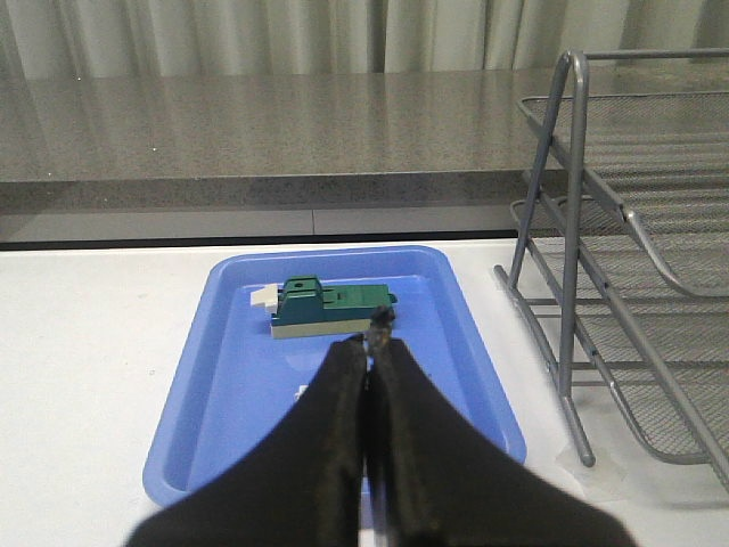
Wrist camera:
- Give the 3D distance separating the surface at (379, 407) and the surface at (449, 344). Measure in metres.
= 0.441
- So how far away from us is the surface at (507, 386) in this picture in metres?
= 0.487
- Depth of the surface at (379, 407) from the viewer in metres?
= 0.099
